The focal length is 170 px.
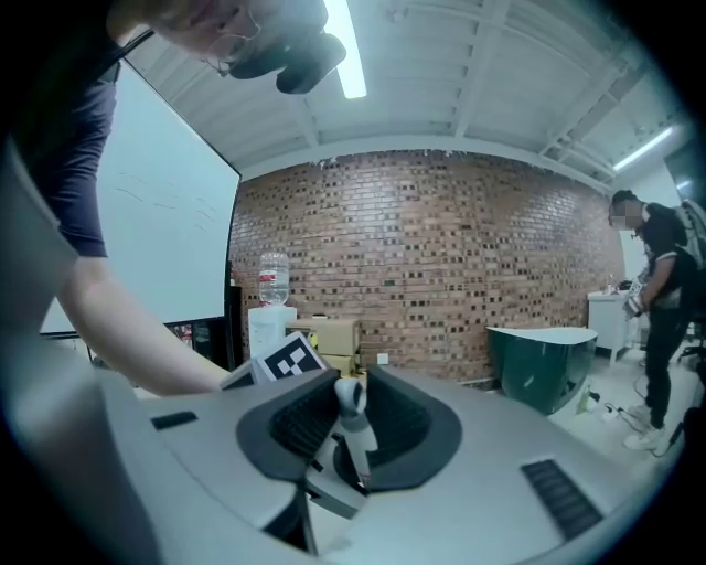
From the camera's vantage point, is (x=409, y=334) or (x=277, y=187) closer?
(x=409, y=334)

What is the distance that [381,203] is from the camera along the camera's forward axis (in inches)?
59.14

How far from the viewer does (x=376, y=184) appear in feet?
5.008

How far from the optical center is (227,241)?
823 millimetres

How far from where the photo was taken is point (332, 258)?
153.9 cm

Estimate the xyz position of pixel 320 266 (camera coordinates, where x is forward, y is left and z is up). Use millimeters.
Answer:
(1555, 285, 121)

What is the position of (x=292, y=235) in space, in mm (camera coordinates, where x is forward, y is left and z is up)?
(1640, 596, 451)

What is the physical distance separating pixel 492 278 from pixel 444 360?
86.7cm

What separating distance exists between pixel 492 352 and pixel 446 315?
51.3cm

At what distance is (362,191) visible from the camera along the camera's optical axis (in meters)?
1.547

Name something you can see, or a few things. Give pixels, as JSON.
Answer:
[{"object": "thin whitish rod", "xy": [356, 436]}]

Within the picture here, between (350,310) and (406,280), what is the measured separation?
0.561 metres

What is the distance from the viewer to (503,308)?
3.976 feet

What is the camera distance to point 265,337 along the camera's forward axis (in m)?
1.176

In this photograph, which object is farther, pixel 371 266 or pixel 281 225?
pixel 281 225

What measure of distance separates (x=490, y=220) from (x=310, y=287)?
188.4 cm

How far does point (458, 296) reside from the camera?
1.309 meters
